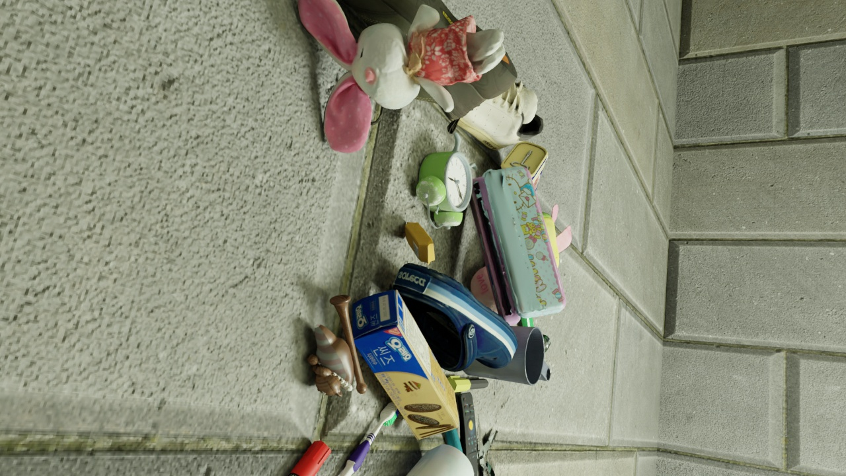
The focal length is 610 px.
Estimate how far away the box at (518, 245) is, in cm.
84.9
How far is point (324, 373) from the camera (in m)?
0.582
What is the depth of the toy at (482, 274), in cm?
96.4
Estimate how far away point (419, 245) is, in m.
0.709
